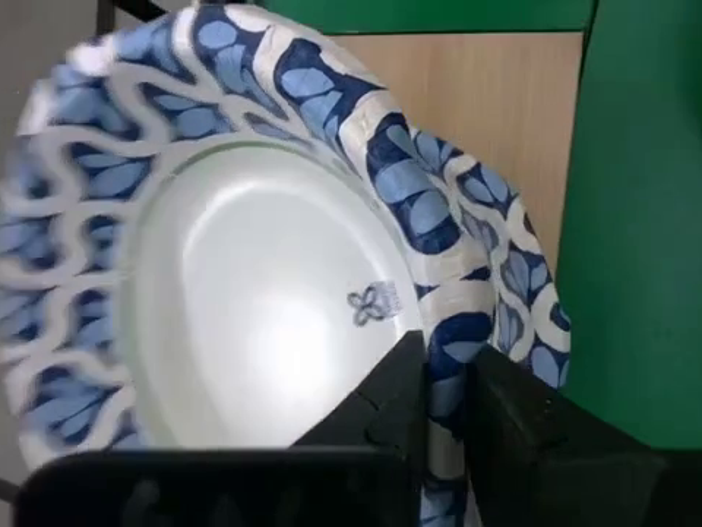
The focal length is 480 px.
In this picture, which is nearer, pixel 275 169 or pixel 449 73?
pixel 275 169

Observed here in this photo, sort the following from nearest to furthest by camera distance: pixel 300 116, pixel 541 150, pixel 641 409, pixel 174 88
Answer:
pixel 300 116, pixel 174 88, pixel 541 150, pixel 641 409

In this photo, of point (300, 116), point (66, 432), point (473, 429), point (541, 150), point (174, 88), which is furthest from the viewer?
point (541, 150)

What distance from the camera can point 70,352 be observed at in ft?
0.533

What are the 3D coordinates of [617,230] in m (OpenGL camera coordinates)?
(0.137, 0.017, -0.230)

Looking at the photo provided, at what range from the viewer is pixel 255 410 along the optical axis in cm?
16.3

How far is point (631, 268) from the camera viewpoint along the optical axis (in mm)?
229

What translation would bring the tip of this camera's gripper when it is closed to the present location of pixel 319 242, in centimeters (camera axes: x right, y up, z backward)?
(-3.0, 2.7, -4.0)

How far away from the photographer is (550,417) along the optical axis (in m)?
0.064

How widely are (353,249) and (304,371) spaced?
44 millimetres

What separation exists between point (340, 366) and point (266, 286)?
3.6 cm

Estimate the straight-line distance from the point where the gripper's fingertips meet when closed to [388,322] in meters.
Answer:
0.033

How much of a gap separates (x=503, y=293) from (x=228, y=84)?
0.305 ft

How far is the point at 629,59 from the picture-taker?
0.224 m

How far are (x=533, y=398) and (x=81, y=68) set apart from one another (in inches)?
5.51

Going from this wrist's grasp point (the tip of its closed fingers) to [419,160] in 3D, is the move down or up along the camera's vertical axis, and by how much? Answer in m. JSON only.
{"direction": "up", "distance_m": 0.041}

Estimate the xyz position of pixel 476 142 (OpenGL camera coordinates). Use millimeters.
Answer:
(57, 55, -212)

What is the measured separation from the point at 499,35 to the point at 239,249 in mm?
147

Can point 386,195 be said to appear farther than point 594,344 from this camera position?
No

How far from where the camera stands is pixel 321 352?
152mm

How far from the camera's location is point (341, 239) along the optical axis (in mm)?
144

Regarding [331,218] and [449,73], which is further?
[449,73]

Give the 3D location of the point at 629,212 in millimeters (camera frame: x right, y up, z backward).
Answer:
(142, 26, -228)

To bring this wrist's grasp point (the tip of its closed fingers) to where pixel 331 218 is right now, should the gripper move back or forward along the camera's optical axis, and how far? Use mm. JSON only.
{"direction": "forward", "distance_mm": 36}

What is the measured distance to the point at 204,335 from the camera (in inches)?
6.73

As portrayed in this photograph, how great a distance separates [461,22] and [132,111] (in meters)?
0.189

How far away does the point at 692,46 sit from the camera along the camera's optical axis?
0.213 metres
